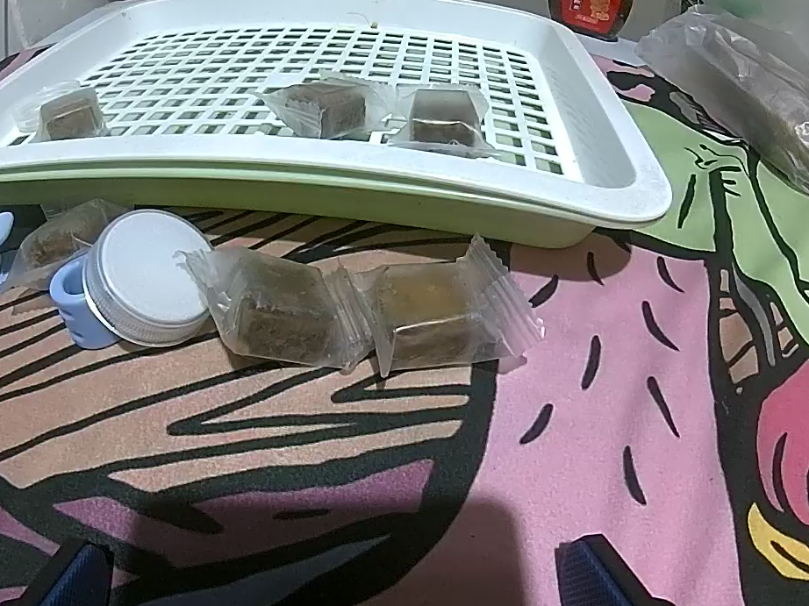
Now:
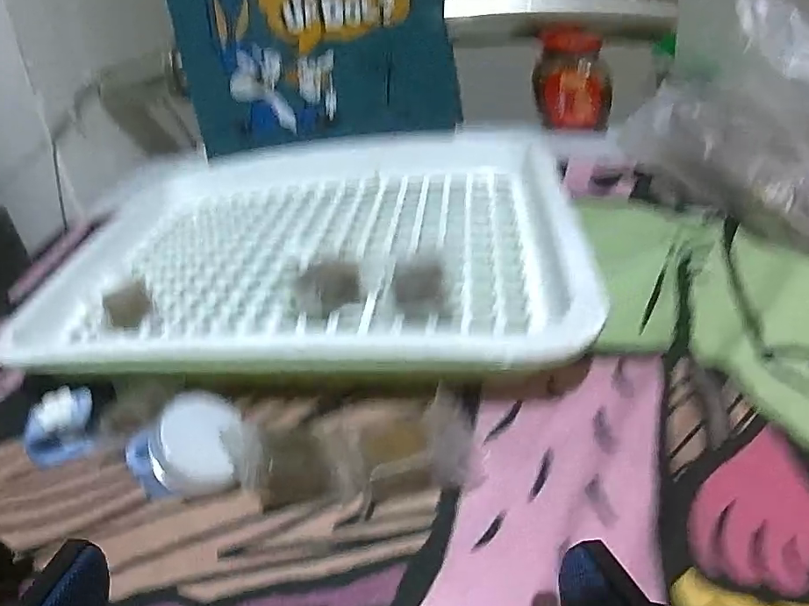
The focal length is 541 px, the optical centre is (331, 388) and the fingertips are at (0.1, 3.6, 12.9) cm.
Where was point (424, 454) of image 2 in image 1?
[461, 311]
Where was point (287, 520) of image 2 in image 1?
[268, 385]
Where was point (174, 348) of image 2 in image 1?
[123, 151]
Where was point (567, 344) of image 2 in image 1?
[628, 207]
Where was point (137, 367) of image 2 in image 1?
[72, 171]
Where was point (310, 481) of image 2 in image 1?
[305, 330]
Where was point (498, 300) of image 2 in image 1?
[528, 160]
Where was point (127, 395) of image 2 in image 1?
[60, 217]
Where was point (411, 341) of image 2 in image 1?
[441, 164]
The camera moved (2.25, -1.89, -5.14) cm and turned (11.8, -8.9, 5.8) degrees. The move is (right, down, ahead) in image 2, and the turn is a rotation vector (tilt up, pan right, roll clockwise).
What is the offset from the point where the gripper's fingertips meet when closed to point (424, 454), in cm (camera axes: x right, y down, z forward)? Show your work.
Same point in image 1: (461, 311)
Lens distortion: small
Corrected for the turn = (461, 311) rotated by (-11.8, 8.9, -5.8) degrees = (549, 404)
Shift in x = 549 - 424 = 125 px
Pixels from centre = 549 - 331 = 218 px
Depth = (focal length · move right - pixels from centre · move ahead) / shift = (541 · 2.25 - 218 · (-5.14)) / 125 = (1217.25 - (-1120.52)) / 125 = 2337.77 / 125 = 18.7 cm
Right of the camera = (x - centre x) · depth / focal length = (424 - 331) · 18.7 / 541 = 3.2 cm
Down from the camera = (y - centre y) · depth / focal length = (454 - 388) · 18.7 / 541 = 2.3 cm
Offset = (right, down, depth) - fingertips = (3.2, 2.3, 18.7) - (0.1, 3.6, 12.9) = (3.1, -1.3, 5.8) cm
Between the fingers? no
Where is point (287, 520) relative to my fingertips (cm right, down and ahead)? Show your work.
Same point in image 1: (268, 385)
Lens distortion: small
Corrected for the turn = (268, 385) rotated by (-11.8, 8.9, -5.8) degrees = (358, 500)
Shift in x = 358 - 287 = 71 px
Pixels from centre = 358 - 331 = 27 px
Depth = (focal length · move right - pixels from centre · move ahead) / shift = (541 · 2.25 - 27 · (-5.14)) / 71 = (1217.25 - (-138.78)) / 71 = 1356.03 / 71 = 19.1 cm
Right of the camera = (x - centre x) · depth / focal length = (287 - 331) · 19.1 / 541 = -1.6 cm
Down from the camera = (y - centre y) · depth / focal length = (520 - 388) · 19.1 / 541 = 4.7 cm
Offset = (right, down, depth) - fingertips = (-1.6, 4.7, 19.1) - (0.1, 3.6, 12.9) = (-1.7, 1.1, 6.2) cm
Between the fingers? no
